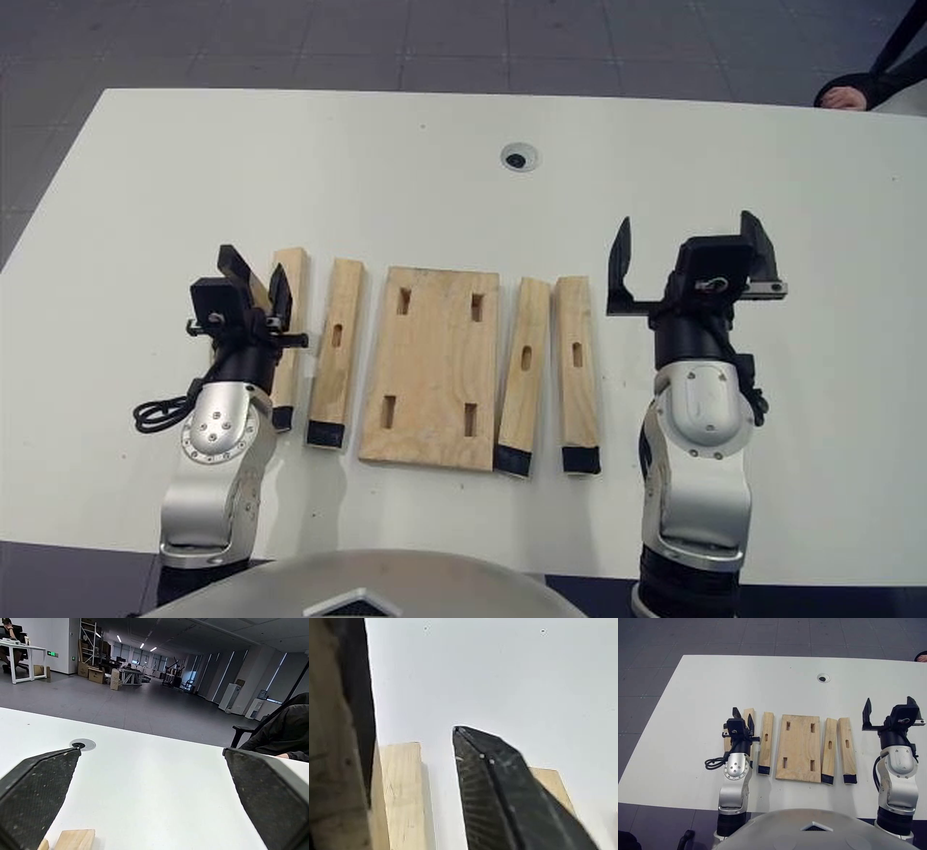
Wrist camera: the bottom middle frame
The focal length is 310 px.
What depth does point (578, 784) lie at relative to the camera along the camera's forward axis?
21.9 centimetres

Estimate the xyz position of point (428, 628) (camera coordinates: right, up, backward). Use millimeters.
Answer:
(-48, 143, -420)

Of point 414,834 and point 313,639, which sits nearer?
point 313,639

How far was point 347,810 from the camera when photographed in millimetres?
59

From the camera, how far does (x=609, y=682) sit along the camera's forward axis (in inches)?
12.81

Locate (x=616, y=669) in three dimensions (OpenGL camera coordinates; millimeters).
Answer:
(149, 65, -344)

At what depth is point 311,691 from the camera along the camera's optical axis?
51 mm

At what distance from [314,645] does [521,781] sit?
1.89 inches

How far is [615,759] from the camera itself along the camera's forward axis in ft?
0.795

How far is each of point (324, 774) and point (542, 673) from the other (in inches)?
11.99

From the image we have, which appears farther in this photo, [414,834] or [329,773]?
[414,834]

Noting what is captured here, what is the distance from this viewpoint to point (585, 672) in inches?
13.32

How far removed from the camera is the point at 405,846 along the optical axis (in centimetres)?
14.8

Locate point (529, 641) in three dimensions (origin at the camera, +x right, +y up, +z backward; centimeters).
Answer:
(7.6, 11.1, -39.0)

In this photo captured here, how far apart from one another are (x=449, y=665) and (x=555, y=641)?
0.135m

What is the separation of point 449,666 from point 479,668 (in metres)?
0.032

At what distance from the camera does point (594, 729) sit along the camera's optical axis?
0.268m

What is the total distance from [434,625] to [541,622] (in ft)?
0.463

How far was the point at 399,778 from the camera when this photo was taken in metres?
0.180
